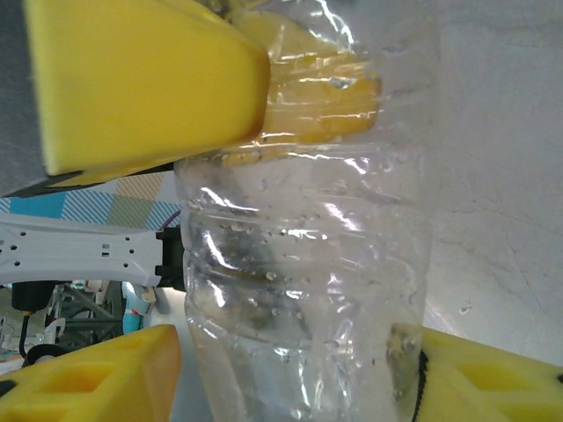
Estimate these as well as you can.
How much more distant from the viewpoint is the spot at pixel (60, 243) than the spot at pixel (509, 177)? 13.9 cm farther.
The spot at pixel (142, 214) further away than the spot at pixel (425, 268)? yes
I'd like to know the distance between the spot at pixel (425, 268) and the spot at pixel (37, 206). Roughly 62.2 cm in a straight line.
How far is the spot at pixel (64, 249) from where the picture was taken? 40.1 cm or so.
